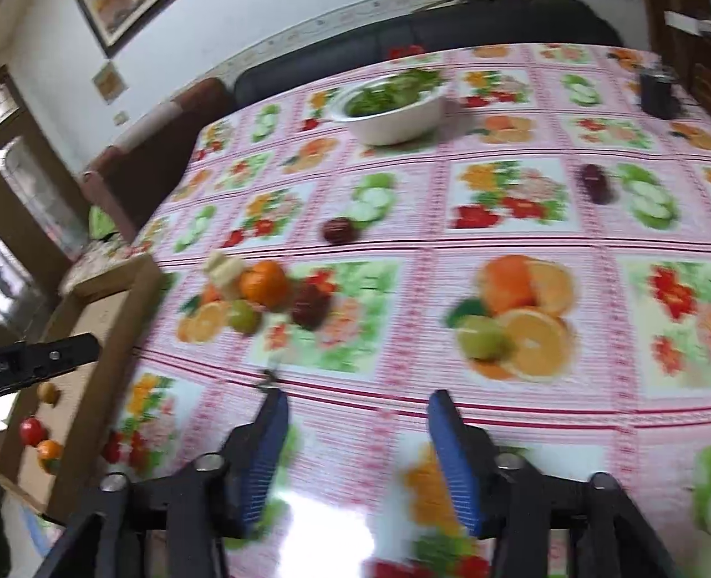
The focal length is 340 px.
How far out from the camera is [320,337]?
0.719 ft

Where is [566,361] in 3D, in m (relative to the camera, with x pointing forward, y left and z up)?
(0.149, -0.109, -0.036)

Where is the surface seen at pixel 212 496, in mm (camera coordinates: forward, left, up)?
(63, 33, -47)

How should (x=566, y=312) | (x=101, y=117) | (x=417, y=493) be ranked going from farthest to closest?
(x=101, y=117)
(x=566, y=312)
(x=417, y=493)

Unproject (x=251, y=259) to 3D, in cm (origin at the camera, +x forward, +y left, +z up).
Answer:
(31.3, 9.8, 2.9)

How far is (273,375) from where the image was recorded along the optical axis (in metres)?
0.210

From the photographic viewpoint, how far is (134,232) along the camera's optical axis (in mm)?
1260

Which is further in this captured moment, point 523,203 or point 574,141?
point 574,141

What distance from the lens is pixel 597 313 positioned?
0.157m

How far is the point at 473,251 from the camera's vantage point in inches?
8.77

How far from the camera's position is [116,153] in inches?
43.24

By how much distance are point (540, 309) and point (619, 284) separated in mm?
58

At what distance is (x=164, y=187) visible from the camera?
1363 mm

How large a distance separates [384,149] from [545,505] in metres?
0.371

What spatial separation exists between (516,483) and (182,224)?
0.495 meters

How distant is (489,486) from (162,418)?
0.237 metres

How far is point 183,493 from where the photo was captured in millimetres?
59

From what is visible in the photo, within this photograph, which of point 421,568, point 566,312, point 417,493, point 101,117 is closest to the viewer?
point 421,568

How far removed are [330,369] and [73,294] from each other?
17.62 inches

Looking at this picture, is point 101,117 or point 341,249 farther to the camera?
point 101,117

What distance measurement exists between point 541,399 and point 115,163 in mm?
1558

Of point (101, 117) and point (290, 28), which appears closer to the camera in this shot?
point (290, 28)

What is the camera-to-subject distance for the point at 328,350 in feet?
0.689
